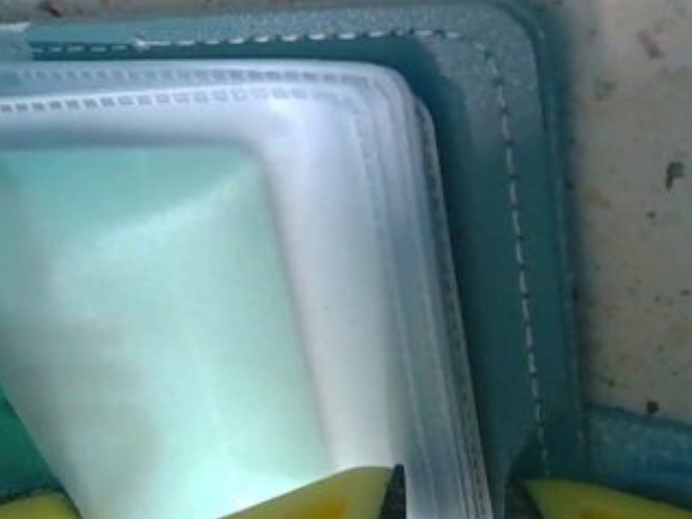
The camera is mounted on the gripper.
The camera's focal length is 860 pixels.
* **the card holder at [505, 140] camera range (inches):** 2.9
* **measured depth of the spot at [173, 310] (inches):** 3.9
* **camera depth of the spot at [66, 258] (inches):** 4.0
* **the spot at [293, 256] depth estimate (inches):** 3.5
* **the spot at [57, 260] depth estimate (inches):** 4.0
